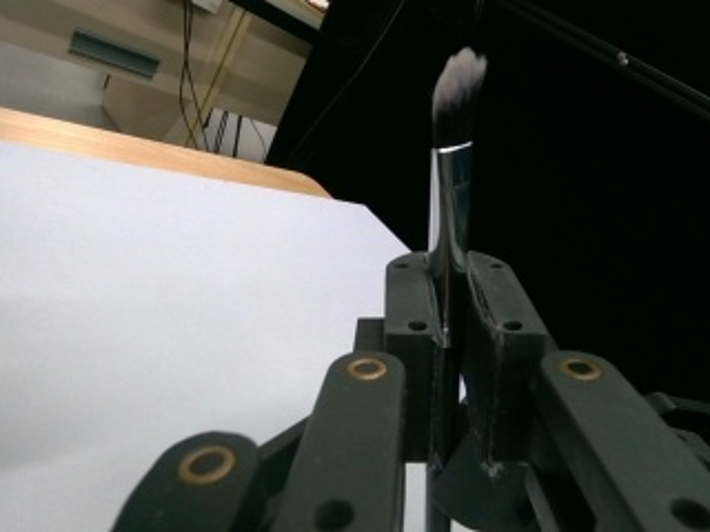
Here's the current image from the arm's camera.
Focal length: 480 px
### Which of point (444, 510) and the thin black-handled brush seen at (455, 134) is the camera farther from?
point (444, 510)

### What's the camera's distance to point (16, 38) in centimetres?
approximately 119.6 centimeters

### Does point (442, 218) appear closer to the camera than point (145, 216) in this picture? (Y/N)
Y

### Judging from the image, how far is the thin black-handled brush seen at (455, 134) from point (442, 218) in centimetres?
approximately 1.6 centimeters

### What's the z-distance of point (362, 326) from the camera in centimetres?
approximately 9.2 centimeters

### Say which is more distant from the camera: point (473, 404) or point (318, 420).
point (473, 404)

